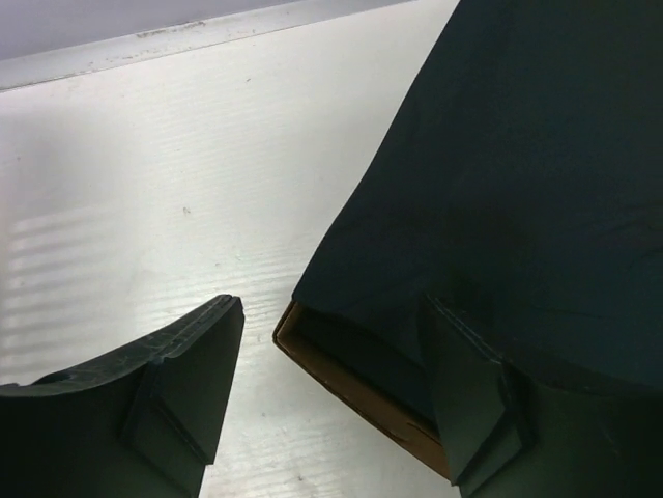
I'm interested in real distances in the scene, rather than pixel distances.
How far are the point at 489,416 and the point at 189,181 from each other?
193mm

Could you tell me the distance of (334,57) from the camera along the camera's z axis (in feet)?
0.746

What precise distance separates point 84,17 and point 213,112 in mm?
96

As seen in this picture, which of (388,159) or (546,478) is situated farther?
(388,159)

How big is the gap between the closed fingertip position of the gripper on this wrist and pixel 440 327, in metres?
0.047

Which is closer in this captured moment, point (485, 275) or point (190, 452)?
point (190, 452)

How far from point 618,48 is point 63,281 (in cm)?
29.9

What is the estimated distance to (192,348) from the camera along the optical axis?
0.097 metres

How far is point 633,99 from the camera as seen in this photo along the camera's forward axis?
6.97 inches

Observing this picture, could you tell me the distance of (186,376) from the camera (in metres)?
0.095

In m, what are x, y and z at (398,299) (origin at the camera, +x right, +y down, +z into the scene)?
(0.026, 0.019, 0.152)

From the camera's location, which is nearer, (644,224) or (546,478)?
(546,478)

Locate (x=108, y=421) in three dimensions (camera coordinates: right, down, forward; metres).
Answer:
(-0.034, 0.027, 0.062)

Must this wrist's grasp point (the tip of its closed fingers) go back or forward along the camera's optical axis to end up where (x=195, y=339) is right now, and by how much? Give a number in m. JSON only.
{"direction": "back", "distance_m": 0.049}

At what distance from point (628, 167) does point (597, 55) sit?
5.3 centimetres

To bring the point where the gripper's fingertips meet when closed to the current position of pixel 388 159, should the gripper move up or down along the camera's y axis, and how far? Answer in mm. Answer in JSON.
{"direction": "up", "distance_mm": 50}

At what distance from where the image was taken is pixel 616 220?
0.174 m

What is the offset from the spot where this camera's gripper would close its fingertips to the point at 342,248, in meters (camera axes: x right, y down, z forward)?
(0.008, -0.018, -0.003)

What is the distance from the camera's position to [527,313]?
17.0 centimetres

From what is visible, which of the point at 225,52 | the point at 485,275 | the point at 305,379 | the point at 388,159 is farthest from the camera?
the point at 225,52

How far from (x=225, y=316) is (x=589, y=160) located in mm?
164

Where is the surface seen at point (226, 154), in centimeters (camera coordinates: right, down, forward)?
(-5.7, -5.1, 22.5)

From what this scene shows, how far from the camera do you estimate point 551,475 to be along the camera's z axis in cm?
6.3

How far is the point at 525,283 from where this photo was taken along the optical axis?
0.170m

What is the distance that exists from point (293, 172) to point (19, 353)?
178 millimetres

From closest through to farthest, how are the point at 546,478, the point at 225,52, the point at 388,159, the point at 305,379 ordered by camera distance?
the point at 546,478
the point at 388,159
the point at 305,379
the point at 225,52

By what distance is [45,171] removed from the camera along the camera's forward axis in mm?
229
